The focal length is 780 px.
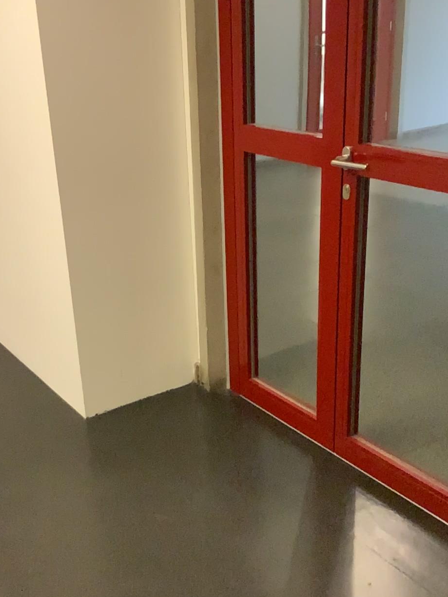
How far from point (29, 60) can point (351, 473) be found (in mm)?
1761

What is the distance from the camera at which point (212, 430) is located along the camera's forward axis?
295 cm

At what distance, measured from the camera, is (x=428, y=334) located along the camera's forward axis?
3.73 metres

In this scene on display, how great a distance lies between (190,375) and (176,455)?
53cm

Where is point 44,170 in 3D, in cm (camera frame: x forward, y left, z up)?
(274, 63, 45)

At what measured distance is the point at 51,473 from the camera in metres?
2.69

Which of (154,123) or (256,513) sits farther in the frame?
(154,123)

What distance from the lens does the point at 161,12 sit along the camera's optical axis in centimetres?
277

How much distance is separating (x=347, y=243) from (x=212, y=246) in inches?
27.3

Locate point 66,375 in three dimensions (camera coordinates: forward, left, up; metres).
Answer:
(3.08, 0.63, -0.31)

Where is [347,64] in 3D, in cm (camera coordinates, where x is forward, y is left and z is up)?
(231, -36, 68)

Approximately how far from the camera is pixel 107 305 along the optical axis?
2.98m

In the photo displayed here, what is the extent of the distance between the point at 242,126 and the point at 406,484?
1.34 meters

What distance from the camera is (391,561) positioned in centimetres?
223

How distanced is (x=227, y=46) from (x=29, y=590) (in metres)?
1.88

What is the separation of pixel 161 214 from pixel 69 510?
1.16 meters

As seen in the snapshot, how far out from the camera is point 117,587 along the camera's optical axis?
7.04 ft

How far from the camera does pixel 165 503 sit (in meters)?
2.52

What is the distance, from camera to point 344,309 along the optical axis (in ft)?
8.26
